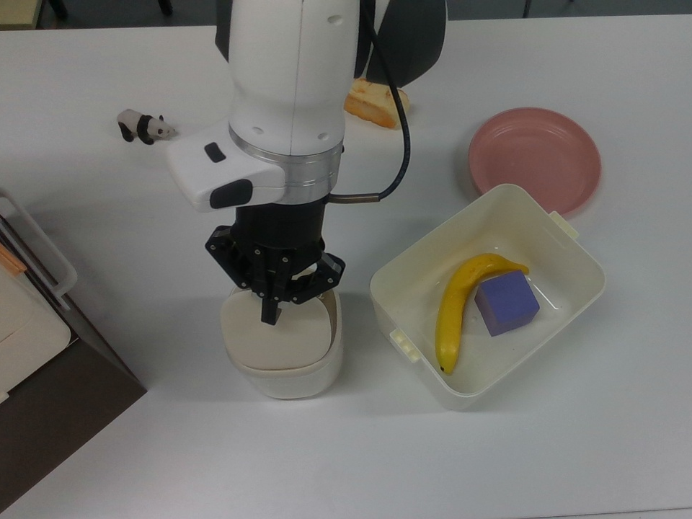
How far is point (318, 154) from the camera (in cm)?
47.0
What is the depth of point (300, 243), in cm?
53.8
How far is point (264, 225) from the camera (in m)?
0.52
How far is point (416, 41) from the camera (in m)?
0.50
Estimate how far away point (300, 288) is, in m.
0.60
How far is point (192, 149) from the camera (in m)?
0.48
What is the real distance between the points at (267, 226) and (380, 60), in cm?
16.1
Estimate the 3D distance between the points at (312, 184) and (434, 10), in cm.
16.6
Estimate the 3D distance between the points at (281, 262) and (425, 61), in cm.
21.1
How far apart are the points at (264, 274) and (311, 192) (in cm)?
12.5
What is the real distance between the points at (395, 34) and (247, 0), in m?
0.13
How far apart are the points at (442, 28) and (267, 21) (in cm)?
17.0
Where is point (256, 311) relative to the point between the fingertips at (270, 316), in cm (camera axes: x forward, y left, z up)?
-1.3, 1.1, 0.7
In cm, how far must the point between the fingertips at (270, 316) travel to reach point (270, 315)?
1.9
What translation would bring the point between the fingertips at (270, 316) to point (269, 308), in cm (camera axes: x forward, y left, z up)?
-2.6, -0.5, 1.1
